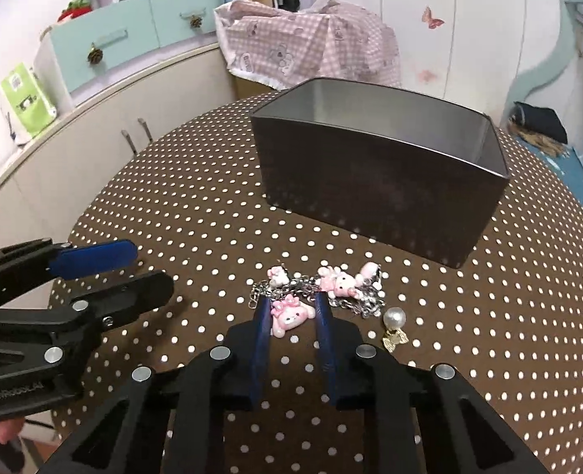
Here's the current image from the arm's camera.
Q1. Estimate how far from the lens the surface at 292,361 is.
1) 11.2 centimetres 2) 6.2 centimetres
A1. 1

Q2. How far is the pink charm at 289,320 away from the tin at 379,182?
1) 8.2 centimetres 2) 15.5 centimetres 3) 4.3 centimetres 4) 29.4 centimetres
A2. 1

Q3. From this vantage point, how far off is the pink charm at 289,320?
1) 6.2 centimetres 2) 12.0 centimetres
A3. 2

Q4. Is the surface at 271,318 set back farther from the camera than the surface at 130,98?
1) Yes 2) No
A4. 2

Q5. What's the distance between the surface at 317,145 and the surface at 353,52?
1) 180.9 centimetres 2) 42.7 centimetres 3) 87.9 centimetres
A5. 3

Q6. Which would the camera see as farther away: the surface at 353,52 or the tin at 379,182?
1) the surface at 353,52 2) the tin at 379,182
A6. 1

